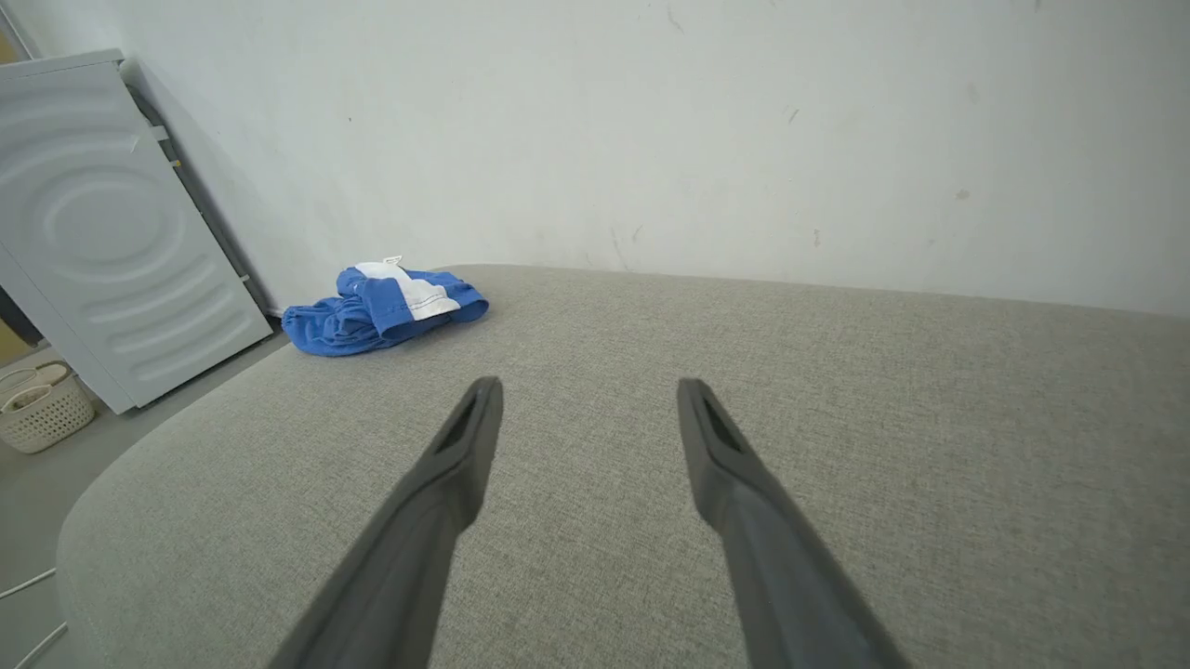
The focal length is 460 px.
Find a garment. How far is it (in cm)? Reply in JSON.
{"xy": [394, 303], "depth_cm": 39.8}
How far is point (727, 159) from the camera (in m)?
0.511
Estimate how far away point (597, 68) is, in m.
0.537
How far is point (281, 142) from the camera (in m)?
1.017
